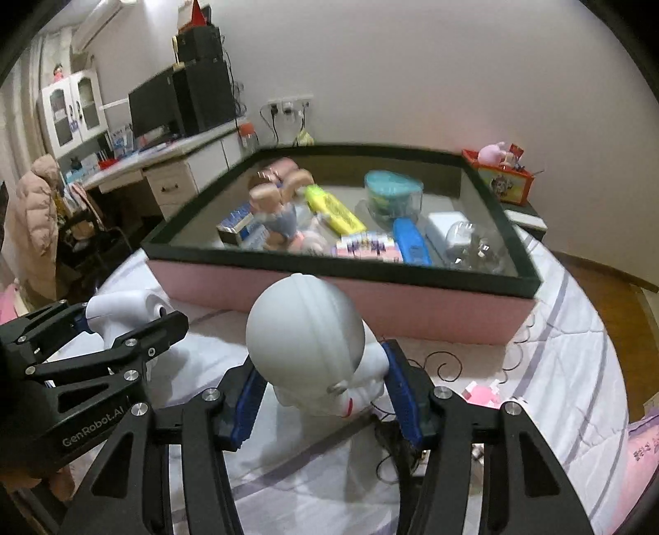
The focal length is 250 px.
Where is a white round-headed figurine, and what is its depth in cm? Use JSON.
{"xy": [309, 344], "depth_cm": 7.3}
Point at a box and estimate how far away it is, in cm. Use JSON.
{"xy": [435, 301], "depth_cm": 12.6}
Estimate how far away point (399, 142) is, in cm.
106.0
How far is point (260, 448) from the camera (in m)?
0.11
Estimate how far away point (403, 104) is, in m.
0.92
